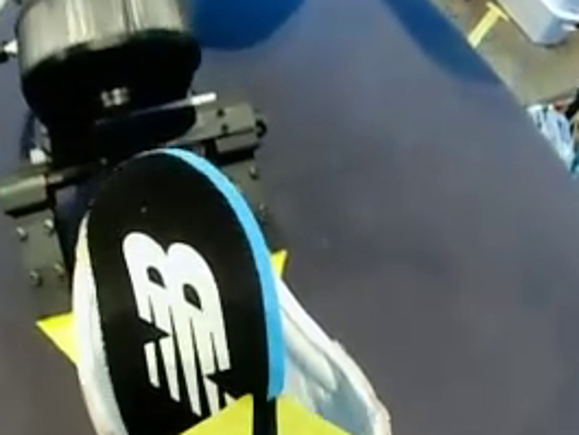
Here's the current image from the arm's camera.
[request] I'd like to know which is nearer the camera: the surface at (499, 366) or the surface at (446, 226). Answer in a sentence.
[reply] That's the surface at (499, 366).
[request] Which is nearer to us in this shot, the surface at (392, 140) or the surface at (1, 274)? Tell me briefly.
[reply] the surface at (1, 274)
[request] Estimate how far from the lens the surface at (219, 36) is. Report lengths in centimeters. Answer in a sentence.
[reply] That's 35.5cm.
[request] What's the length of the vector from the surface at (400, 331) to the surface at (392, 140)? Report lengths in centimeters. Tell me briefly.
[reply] Around 14.3cm.
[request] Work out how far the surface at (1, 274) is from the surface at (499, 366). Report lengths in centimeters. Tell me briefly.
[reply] 30.9cm or so.
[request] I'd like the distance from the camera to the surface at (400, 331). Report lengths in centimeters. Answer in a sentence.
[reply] I'd estimate 26.2cm.
